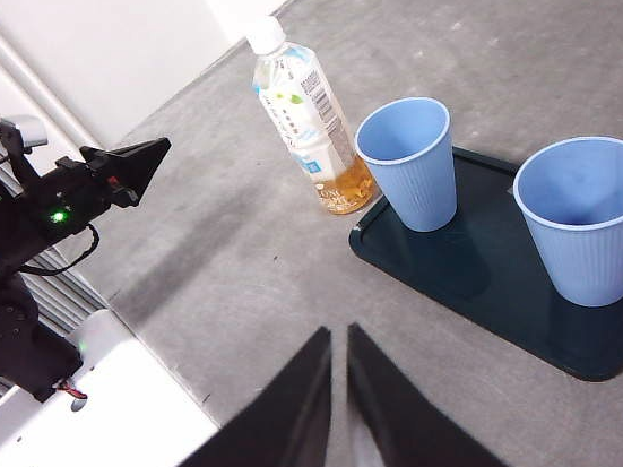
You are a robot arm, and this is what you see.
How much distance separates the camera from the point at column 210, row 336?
Maybe 0.514 meters.

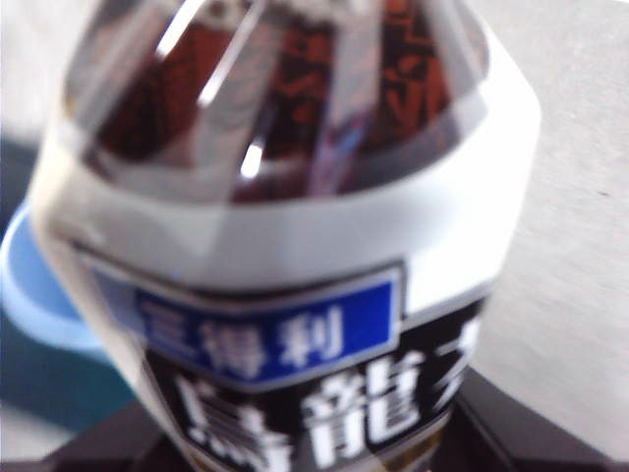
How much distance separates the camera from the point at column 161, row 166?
Maybe 0.133 meters.

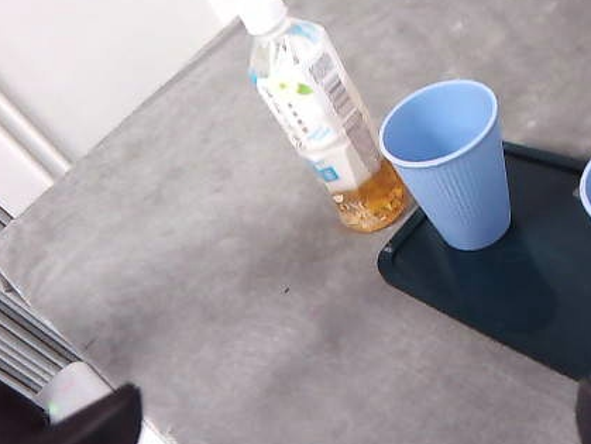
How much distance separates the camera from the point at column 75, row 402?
Maybe 0.568 meters.

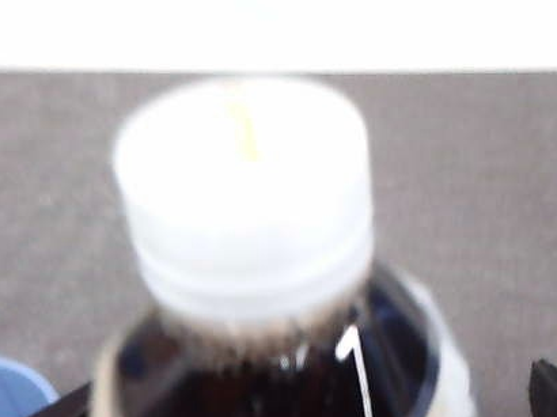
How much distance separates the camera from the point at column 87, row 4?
Maybe 0.599 meters.

